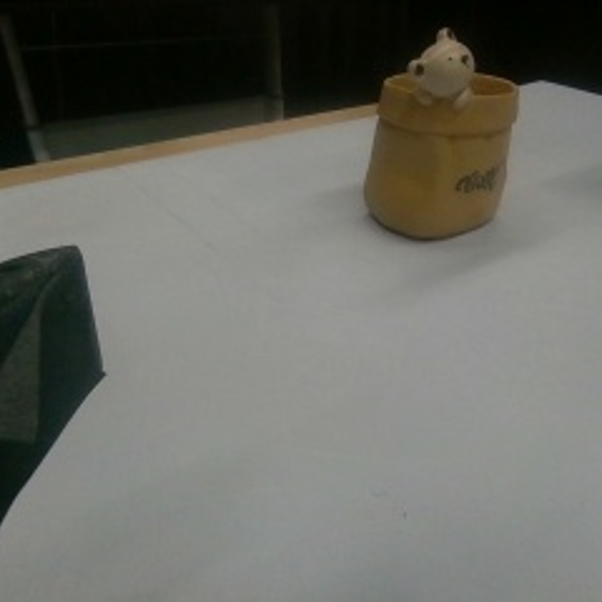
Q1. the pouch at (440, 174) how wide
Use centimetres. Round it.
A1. Approximately 7 cm

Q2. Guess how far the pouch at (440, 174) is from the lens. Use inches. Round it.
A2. Approximately 11 in

